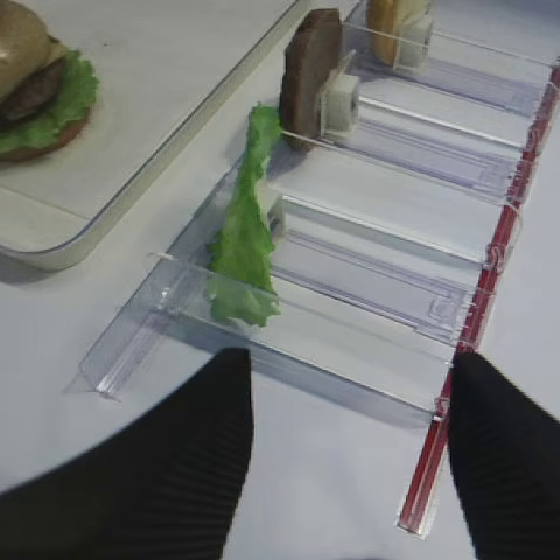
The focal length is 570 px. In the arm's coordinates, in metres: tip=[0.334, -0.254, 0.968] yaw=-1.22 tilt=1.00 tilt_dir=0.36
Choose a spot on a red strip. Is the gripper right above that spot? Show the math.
Red strip: pixel (417, 504)
Going straight down, the gripper lands at: (361, 536)
Gap right in the picture: about 0.026 m
Gap up in the picture: about 0.014 m
Picture right, in the arm's axes = (cos(yaw), sin(yaw)) = (cos(-1.22), sin(-1.22)) = (0.344, -0.939)
Picture up, in the arm's axes = (-sin(yaw), cos(yaw)) = (0.939, 0.344)
Move = gap right * picture right + gap up * picture up = 0.026 * (0.344, -0.939) + 0.014 * (0.939, 0.344) = (0.022, -0.020) m
Target = tip + move = (0.334, -0.254) + (0.022, -0.020) = (0.356, -0.274) m
Length of the move = sqrt(0.022^2 + (-0.020)^2) = 0.030 m
Lined up (within 0.02 m)? 0.030 >= 0.02, so no
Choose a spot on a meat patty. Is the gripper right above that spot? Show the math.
Meat patty: pixel (35, 93)
Going straight down, the gripper lands at: (361, 536)
Gap right in the picture: about -0.206 m
Gap up in the picture: about 0.251 m
Picture right, in the arm's axes = (cos(yaw), sin(yaw)) = (cos(-1.22), sin(-1.22)) = (0.344, -0.939)
Picture up, in the arm's axes = (-sin(yaw), cos(yaw)) = (0.939, 0.344)
Move = gap right * picture right + gap up * picture up = -0.206 * (0.344, -0.939) + 0.251 * (0.939, 0.344) = (0.165, 0.280) m
Target = tip + move = (0.334, -0.254) + (0.165, 0.280) = (0.499, 0.026) m
Length of the move = sqrt(0.165^2 + 0.280^2) = 0.325 m
Lined up (within 0.02 m)? 0.325 >= 0.02, so no
